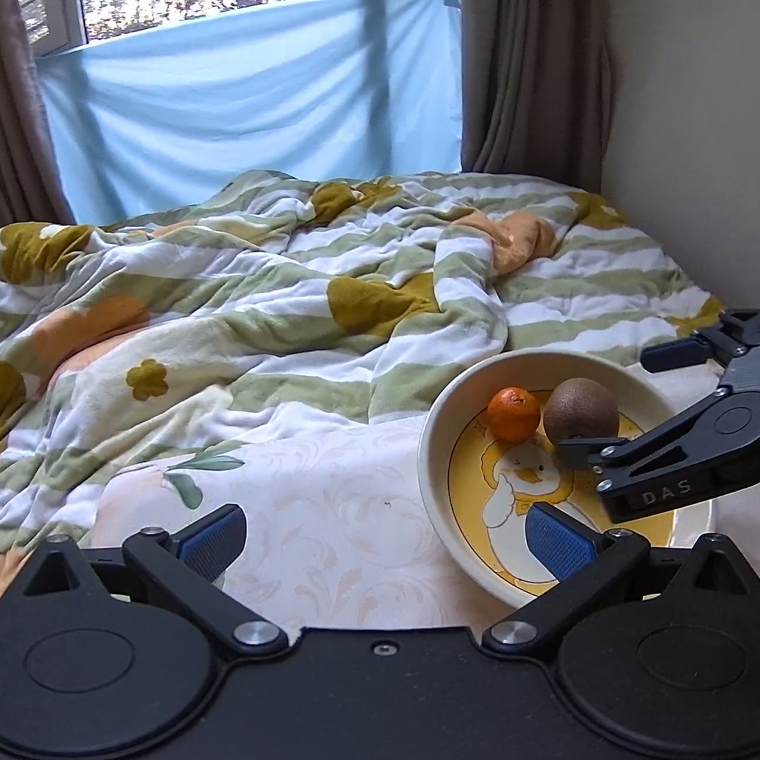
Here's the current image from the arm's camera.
I need the brown kiwi at the cream bowl at (435, 421). Do I move it left or right in the picture?

left

Is the small orange mandarin narrower than 5.9 centimeters or not?

Yes.

For horizontal centring in the photo, must the small orange mandarin travel left or right?

left

